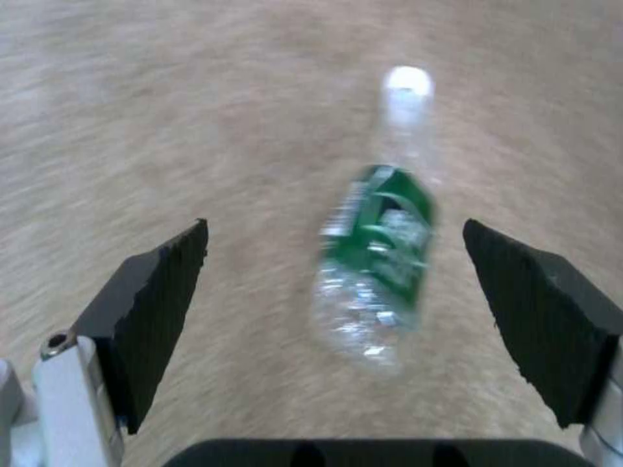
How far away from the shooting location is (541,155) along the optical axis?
241mm

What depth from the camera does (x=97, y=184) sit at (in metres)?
0.166

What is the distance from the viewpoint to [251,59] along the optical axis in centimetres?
21.4

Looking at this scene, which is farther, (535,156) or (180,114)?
(535,156)

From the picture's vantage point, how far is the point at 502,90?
256 mm

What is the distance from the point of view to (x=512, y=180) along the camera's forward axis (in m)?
0.227

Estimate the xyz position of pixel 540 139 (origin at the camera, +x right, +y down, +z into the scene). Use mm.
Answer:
(181, -56, 248)

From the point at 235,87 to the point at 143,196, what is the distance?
7.7cm

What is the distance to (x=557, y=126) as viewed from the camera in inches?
10.08

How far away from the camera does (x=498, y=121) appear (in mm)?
244

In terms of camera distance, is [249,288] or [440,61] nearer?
[249,288]

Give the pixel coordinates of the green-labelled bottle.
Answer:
(380, 261)

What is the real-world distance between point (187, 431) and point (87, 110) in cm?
14.4

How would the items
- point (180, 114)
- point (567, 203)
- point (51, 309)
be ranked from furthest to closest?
point (567, 203) → point (180, 114) → point (51, 309)

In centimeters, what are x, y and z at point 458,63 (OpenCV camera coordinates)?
(11.9, -10.3, 25.6)

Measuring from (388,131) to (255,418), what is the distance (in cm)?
15.9

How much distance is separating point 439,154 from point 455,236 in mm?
47

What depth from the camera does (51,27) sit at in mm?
190
